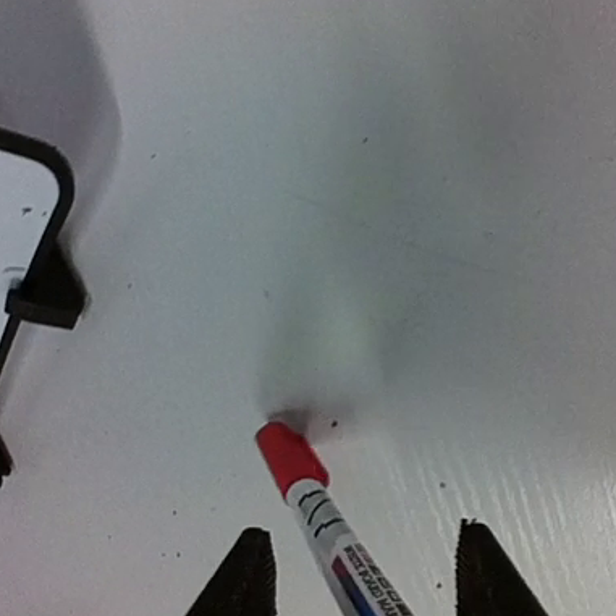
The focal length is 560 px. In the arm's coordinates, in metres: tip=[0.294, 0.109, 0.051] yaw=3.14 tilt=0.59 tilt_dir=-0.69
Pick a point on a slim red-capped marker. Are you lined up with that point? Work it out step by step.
Slim red-capped marker: pixel (330, 518)
Going straight down, the gripper lands at: (471, 444)
Error right in the picture ≈ -0.021 m
Error up in the picture ≈ -0.008 m
Picture right, in the arm's axes = (cos(yaw), sin(yaw)) = (cos(3.14), sin(3.14)) = (-1.000, 0.002)
Picture up, in the arm's axes = (-sin(yaw), cos(yaw)) = (-0.002, -1.000)
Move = error right × picture right + error up × picture up = -0.021 × (-1.000, 0.002) + (-0.008) × (-0.002, -1.000) = (0.021, 0.008) m
New position = tip + move = (0.294, 0.109) + (0.021, 0.008) = (0.315, 0.117) m
Length of the move = √(0.021² + 0.008²) = 0.022 m
Lined up (within 0.02 m)? 0.022 ≥ 0.02, so no
